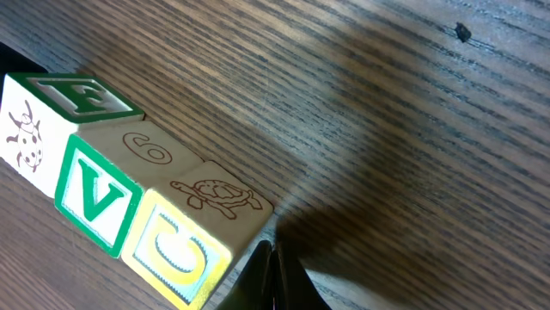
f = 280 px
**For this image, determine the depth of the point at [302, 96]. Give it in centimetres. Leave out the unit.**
8.5

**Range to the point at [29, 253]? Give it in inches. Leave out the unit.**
6.2

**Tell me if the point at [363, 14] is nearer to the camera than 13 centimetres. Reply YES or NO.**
YES

